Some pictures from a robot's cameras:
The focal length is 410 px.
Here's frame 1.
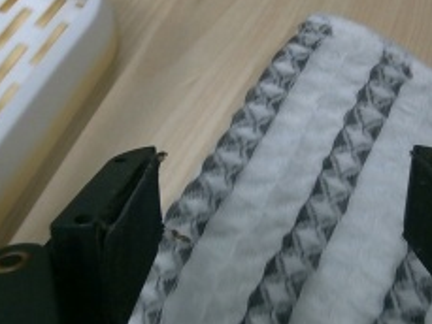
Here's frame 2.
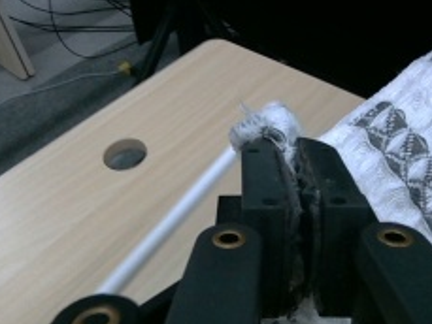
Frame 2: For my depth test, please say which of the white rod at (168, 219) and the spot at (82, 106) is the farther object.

the spot at (82, 106)

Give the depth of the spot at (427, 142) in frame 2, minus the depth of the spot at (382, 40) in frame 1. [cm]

-4 cm

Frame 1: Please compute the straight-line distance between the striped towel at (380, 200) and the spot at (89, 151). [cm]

11 cm

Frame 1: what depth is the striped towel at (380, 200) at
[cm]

14 cm

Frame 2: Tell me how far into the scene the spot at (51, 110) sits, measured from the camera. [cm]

153 cm

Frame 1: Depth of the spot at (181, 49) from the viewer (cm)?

17 cm

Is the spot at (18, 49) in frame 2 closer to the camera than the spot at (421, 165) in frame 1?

no

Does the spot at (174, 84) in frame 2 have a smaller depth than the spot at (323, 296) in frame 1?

no

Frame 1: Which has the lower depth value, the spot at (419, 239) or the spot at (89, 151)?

the spot at (419, 239)

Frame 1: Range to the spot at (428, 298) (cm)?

13 cm

